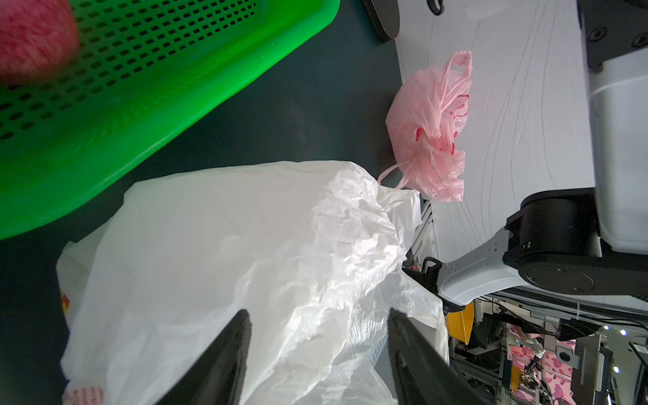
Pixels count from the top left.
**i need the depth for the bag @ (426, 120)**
That's 410 mm.

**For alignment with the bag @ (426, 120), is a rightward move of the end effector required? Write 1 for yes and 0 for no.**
1

